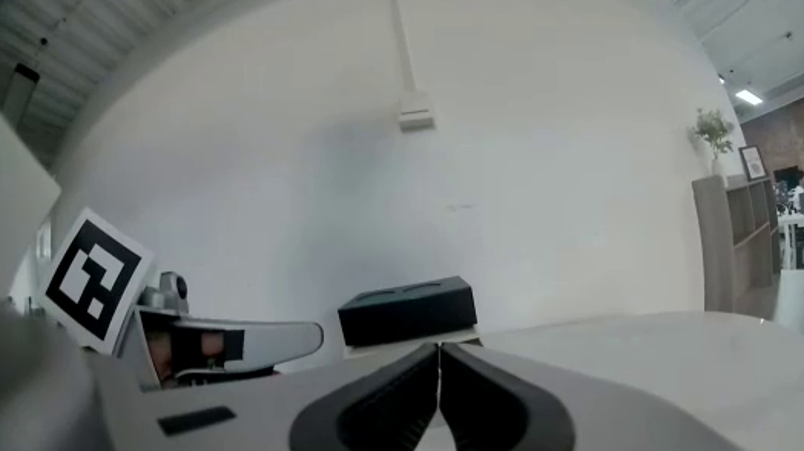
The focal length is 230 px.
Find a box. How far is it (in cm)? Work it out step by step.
Pixel: (407, 310)
Edge pixels: (341, 324), (473, 299)
Size in the image = sqrt((473 - 341)^2 + (324 - 299)^2) = 134 px
Real size: about 23.6 cm
Distance = focal length * real size / size in the image = 230 * 23.6 / 134 = 40.5 cm
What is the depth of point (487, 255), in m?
0.545
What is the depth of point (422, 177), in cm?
55.3
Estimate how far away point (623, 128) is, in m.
0.598
